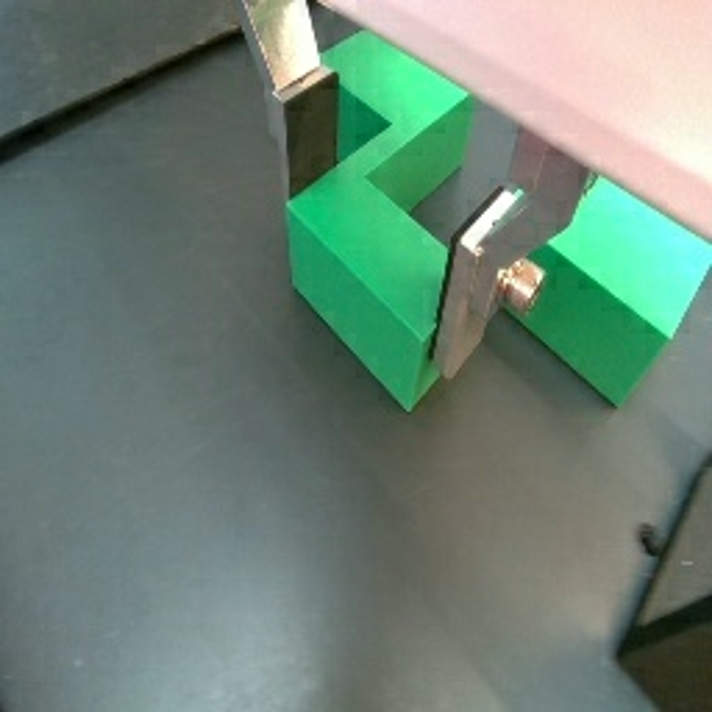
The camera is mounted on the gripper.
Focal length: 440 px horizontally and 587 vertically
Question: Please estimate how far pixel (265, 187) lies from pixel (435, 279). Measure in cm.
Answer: 9.6 centimetres

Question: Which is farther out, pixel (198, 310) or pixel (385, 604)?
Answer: pixel (198, 310)

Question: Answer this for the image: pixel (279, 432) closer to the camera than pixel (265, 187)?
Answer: yes

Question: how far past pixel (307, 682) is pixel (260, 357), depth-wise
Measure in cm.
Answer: 4.5 centimetres

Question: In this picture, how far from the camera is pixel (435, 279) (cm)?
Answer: 14.0 centimetres

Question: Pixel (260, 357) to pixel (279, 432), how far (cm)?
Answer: 2.4 centimetres

